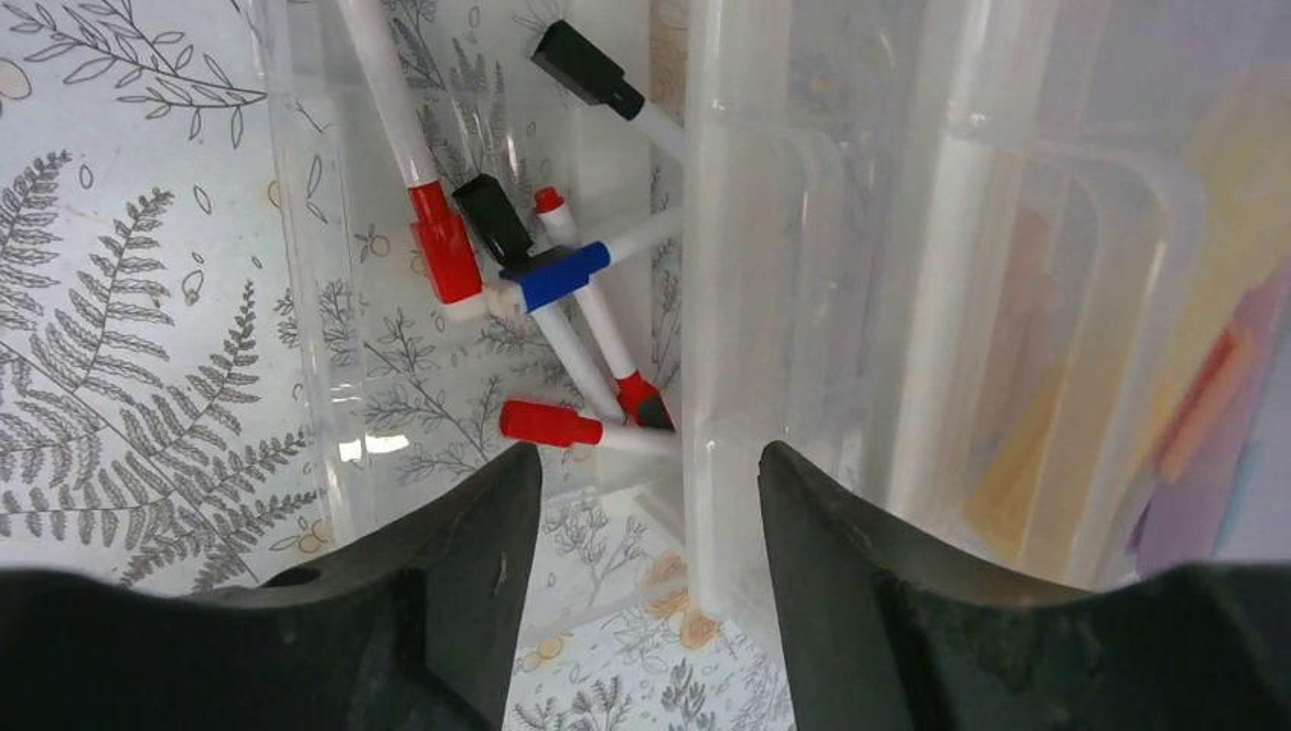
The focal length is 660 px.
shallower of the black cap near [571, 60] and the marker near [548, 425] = black cap
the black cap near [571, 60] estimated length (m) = 0.034
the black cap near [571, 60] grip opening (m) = 0.014
